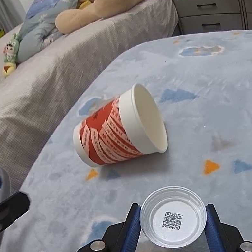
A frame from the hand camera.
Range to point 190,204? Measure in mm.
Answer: 111 mm
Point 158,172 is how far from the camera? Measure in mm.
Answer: 184 mm
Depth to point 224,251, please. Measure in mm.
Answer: 61 mm
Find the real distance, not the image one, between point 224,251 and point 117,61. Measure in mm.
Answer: 462 mm
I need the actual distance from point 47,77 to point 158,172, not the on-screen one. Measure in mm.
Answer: 548 mm
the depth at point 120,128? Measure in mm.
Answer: 169 mm
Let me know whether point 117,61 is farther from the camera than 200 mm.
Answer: yes
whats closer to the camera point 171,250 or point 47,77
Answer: point 171,250
